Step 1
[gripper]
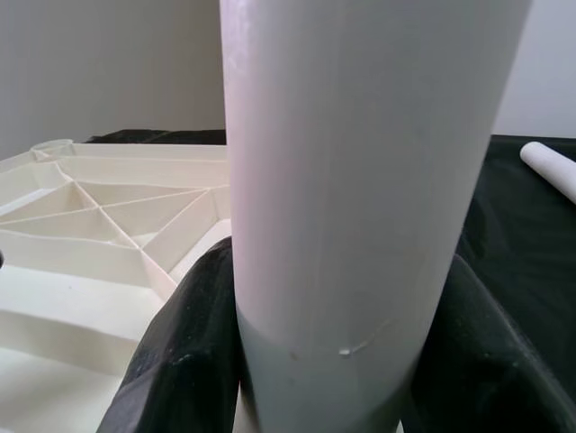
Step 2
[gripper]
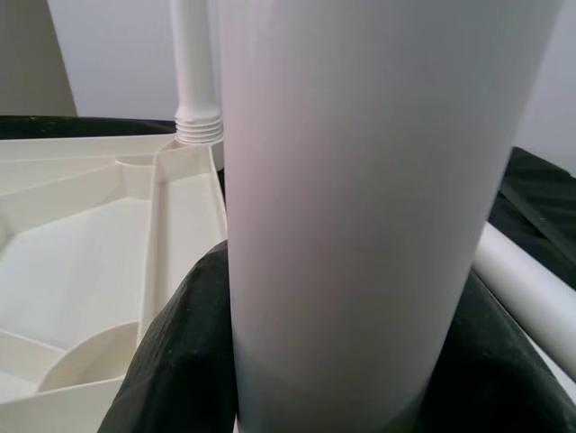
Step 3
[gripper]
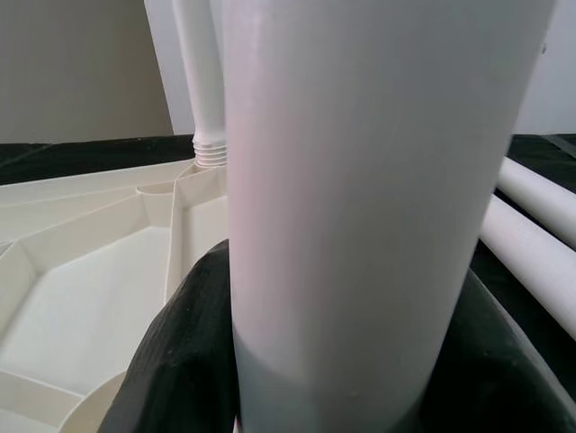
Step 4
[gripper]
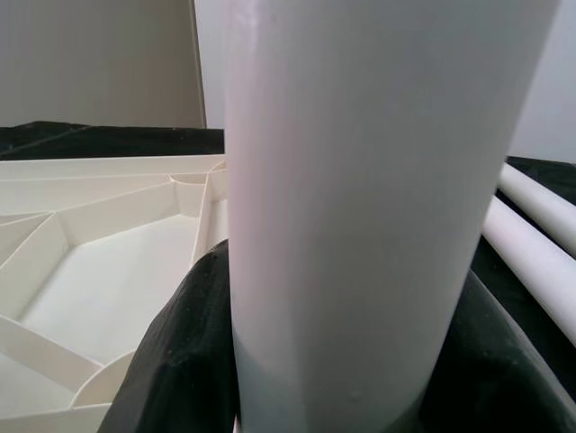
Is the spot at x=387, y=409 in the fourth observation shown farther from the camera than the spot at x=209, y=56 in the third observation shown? no
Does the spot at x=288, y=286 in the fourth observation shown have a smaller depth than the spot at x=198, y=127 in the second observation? yes
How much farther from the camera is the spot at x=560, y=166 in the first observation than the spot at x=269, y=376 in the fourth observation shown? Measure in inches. 13.6 inches
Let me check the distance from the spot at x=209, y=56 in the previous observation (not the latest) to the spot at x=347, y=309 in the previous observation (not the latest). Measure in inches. about 13.1 inches
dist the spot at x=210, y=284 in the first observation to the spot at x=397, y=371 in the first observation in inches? about 1.4 inches
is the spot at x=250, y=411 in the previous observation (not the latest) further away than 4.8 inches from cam no
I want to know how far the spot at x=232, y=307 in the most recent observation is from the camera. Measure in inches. about 2.4 inches
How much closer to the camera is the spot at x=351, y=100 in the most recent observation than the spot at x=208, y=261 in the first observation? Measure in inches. 1.0 inches
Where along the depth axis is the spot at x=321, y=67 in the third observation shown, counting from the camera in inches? about 1.8 inches
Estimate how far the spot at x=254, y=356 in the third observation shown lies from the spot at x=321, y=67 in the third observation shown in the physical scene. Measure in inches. about 1.7 inches
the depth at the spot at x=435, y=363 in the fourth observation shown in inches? about 2.3 inches
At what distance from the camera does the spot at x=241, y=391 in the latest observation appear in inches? about 2.5 inches
